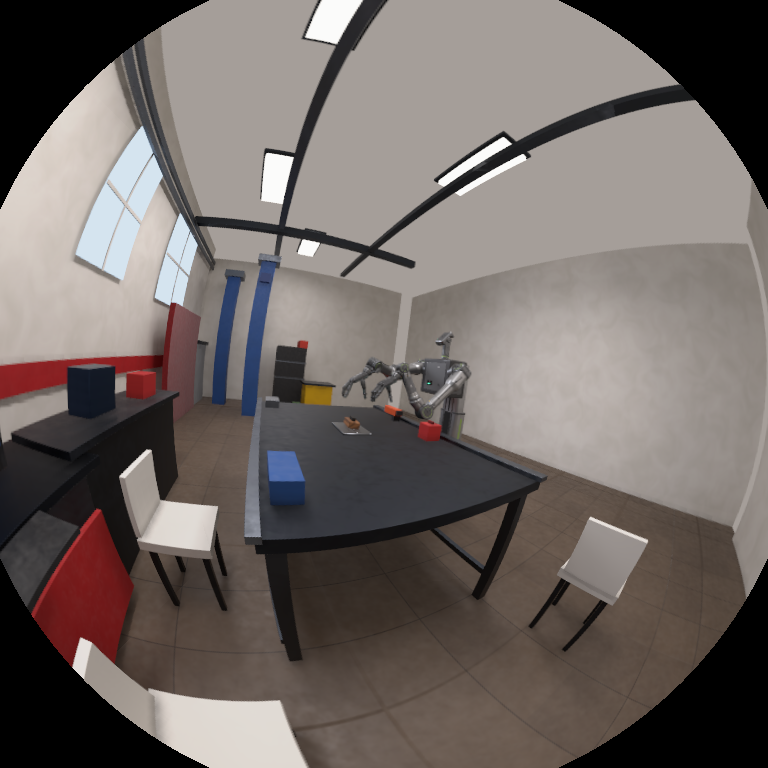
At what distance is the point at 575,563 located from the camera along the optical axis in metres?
0.668

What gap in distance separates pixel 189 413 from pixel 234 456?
221.4 cm

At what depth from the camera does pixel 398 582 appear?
3.892 feet

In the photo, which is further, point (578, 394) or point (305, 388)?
point (305, 388)

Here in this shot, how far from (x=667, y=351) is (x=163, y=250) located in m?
7.190

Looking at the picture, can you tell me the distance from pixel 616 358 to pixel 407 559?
12.274 feet

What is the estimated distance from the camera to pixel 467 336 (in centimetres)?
555.1

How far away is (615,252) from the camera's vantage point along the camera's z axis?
7.857ft

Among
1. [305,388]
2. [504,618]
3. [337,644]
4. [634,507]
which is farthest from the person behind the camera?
[305,388]

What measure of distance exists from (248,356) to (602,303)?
20.224 feet

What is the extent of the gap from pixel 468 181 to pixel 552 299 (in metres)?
2.596

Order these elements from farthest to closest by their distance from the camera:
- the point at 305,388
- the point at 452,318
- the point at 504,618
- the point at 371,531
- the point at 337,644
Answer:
the point at 452,318
the point at 305,388
the point at 504,618
the point at 337,644
the point at 371,531

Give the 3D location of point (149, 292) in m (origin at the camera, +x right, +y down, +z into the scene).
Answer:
(-3.287, -1.283, 2.314)

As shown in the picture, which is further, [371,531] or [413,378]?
[413,378]

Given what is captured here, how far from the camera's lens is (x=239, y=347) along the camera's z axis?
5.688 meters

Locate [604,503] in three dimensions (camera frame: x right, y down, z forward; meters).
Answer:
(2.673, 1.448, 2.009)

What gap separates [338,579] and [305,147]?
12.482 feet

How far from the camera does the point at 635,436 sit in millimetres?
2208

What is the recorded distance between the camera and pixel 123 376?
1951mm

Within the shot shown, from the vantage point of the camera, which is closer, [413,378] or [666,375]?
[666,375]

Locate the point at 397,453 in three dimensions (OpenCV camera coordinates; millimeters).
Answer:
(67, 344, 1226)

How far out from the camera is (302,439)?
123.2cm

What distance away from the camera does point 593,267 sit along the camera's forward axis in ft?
9.215
